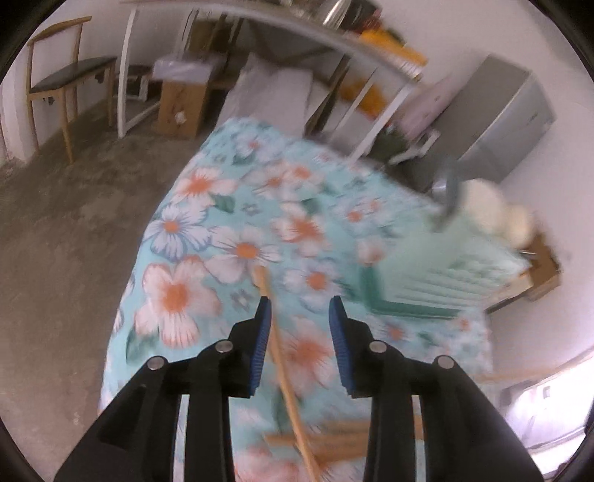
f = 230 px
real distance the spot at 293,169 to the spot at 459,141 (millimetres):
1838
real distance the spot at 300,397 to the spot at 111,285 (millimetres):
662
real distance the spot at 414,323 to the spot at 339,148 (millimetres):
1198
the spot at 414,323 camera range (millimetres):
228
